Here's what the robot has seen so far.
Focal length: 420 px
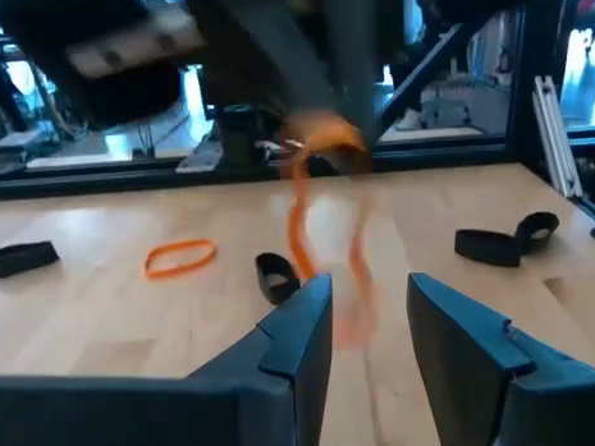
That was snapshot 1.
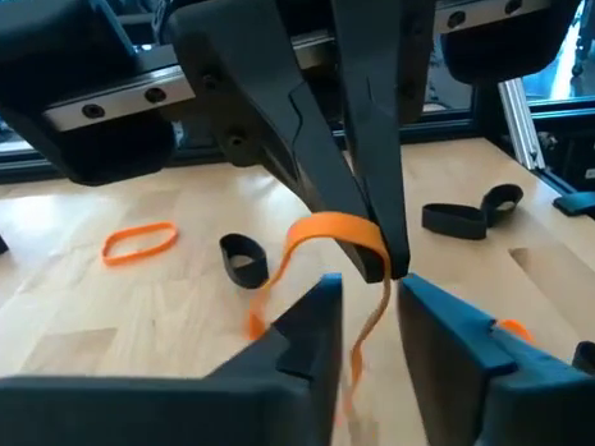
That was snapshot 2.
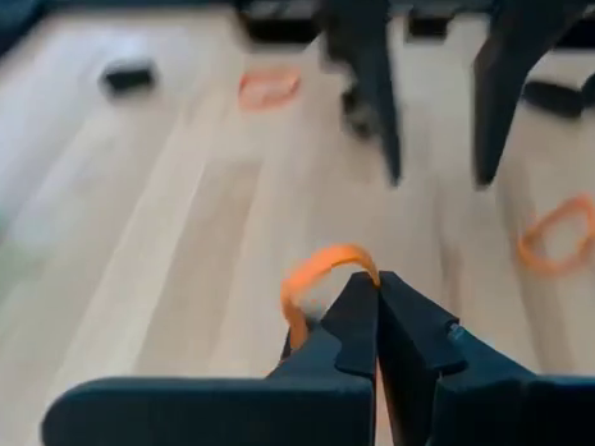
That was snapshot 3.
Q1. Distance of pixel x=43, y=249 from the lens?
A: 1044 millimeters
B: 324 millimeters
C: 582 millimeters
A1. B

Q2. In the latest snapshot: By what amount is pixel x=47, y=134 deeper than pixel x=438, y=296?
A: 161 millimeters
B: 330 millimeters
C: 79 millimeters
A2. A

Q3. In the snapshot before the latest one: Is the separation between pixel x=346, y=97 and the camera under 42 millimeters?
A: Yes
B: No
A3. B

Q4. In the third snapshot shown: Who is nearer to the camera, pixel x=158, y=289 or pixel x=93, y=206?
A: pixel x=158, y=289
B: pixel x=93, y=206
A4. A

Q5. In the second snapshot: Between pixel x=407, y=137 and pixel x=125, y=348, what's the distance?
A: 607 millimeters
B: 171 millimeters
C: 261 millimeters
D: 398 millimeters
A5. D

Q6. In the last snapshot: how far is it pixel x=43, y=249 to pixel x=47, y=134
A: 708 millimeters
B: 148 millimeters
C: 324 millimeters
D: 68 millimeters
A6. B

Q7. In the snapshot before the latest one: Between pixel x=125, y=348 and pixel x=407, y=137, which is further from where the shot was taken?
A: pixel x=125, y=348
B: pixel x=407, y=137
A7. B

